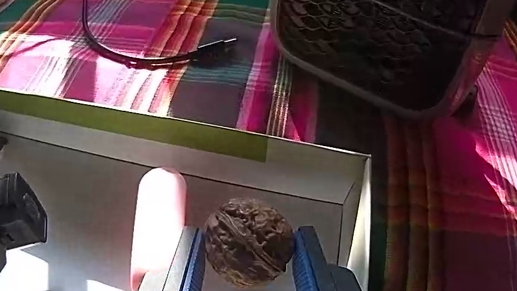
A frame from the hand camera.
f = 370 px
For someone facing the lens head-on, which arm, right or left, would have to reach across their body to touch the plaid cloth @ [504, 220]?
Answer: right
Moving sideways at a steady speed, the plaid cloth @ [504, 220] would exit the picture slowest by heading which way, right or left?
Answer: left
